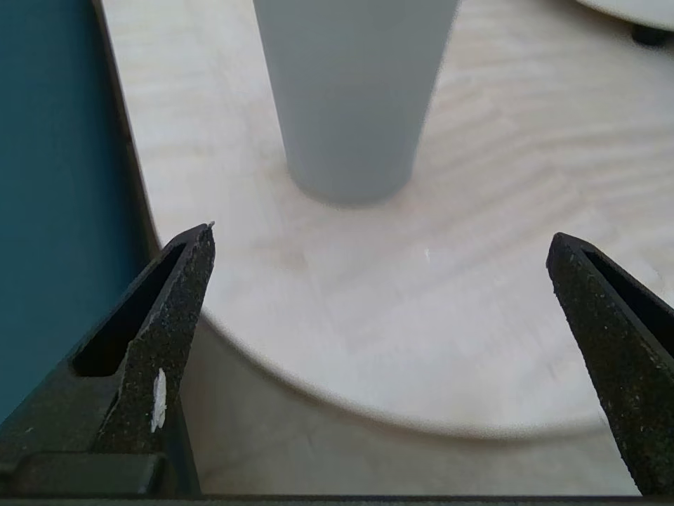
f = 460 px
Prompt: Which is the more faraway one, the point at x=494, y=254 or the point at x=13, y=334?
Response: the point at x=13, y=334

Prompt: If I'm looking through this camera, how far away is the point at x=253, y=298?
Response: 7.4 inches

Prompt: Along the viewing direction, how far away is the point at x=216, y=104?
Response: 10.5 inches

